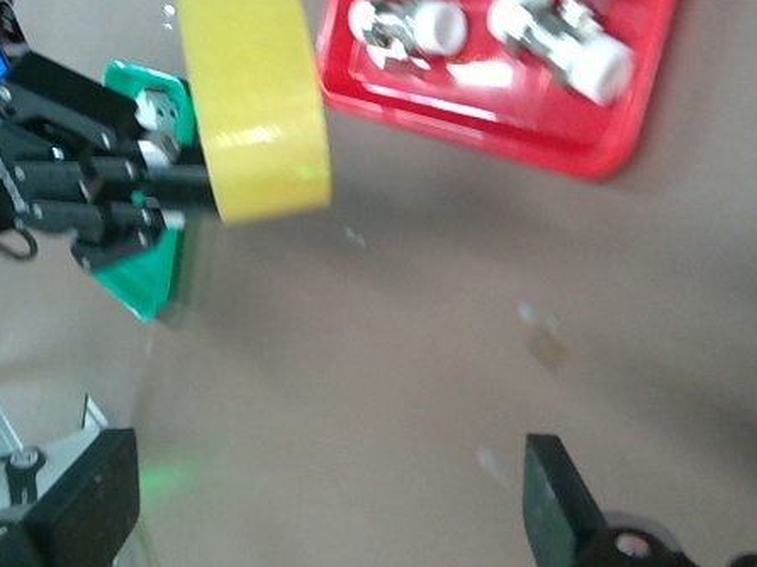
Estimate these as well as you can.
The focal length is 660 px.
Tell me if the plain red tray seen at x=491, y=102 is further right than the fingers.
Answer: Yes.
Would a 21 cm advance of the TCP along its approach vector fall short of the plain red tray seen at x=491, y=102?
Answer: Yes.
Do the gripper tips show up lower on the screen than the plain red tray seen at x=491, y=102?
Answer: Yes.
